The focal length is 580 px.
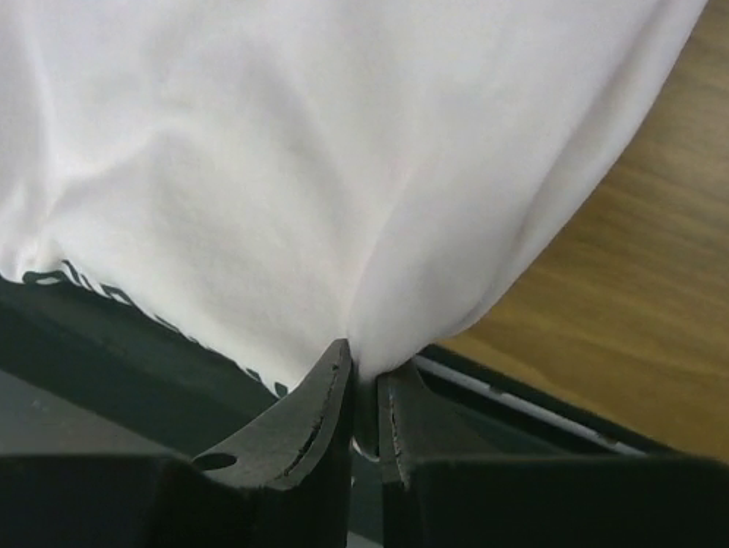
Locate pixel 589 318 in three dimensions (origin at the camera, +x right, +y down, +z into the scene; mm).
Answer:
(78, 15, 197)

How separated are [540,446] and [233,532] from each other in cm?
20.8

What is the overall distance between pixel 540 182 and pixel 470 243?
0.079 feet

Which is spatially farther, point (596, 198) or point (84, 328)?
point (84, 328)

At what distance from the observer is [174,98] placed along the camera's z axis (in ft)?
0.55

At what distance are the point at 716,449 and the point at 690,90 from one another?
0.14 meters

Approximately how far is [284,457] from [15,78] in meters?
0.17

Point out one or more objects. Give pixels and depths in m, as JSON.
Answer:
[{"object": "white cloth", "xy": [299, 125], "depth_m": 0.158}]

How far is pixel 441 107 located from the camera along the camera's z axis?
149 mm

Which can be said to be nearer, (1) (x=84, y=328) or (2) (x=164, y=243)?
(2) (x=164, y=243)

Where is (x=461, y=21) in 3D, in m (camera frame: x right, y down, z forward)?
(0.024, -0.063, 0.144)

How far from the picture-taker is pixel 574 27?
0.14m

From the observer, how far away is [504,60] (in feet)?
0.47

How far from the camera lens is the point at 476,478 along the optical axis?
0.107 ft

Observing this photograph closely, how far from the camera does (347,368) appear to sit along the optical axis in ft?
0.39

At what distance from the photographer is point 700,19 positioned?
0.14 m

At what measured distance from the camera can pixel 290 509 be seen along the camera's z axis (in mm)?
46

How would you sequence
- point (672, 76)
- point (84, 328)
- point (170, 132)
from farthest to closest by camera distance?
point (84, 328) → point (170, 132) → point (672, 76)
